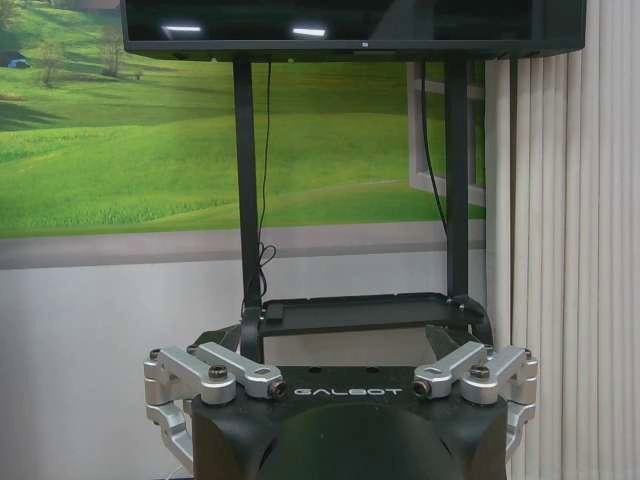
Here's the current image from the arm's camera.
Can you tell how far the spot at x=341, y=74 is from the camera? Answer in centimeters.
104.1 cm

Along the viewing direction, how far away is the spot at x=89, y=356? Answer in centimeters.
108.5 cm

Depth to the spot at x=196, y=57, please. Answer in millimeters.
825 mm

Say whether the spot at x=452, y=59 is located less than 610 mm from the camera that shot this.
no

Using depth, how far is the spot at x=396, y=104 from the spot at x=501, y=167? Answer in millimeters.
319 mm

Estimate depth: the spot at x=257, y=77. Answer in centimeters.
102.7 cm

